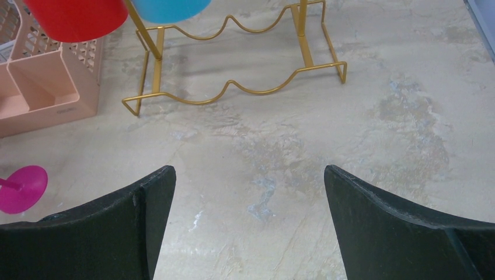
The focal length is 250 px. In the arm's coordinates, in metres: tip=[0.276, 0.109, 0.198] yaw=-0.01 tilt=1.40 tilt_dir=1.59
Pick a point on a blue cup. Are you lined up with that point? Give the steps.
Blue cup: at (162, 11)
Spot straight below the gripper: (270, 229)
Error right in the picture ~ -0.083 m
Error up in the picture ~ 0.162 m
Picture right, in the arm's axes = (cos(yaw), sin(yaw)) = (cos(-0.01), sin(-0.01)) = (1.000, -0.010)
Picture up, in the arm's axes = (-sin(yaw), cos(yaw)) = (0.010, 1.000)
Move = error right * picture right + error up * picture up = -0.083 * (1.000, -0.010) + 0.162 * (0.010, 1.000) = (-0.081, 0.163) m
New position = tip + move = (0.276, 0.109) + (-0.081, 0.163) = (0.195, 0.272) m
Length of the move = sqrt((-0.081)**2 + 0.163**2) = 0.182 m
Lined up (within 0.02 m)? 0.182 >= 0.02, so no
